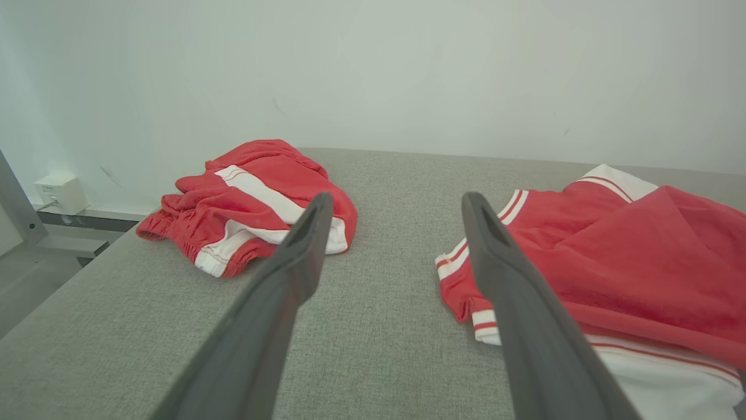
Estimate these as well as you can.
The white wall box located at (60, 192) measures 9.6 cm across.
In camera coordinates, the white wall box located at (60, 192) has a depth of 73.7 cm.
